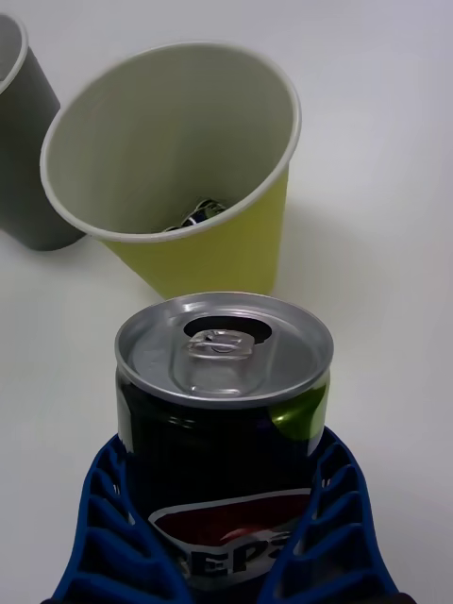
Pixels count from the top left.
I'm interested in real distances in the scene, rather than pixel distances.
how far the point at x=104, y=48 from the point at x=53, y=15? about 19.9 centimeters
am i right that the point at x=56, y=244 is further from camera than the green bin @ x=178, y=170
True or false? true
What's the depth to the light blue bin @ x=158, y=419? not found
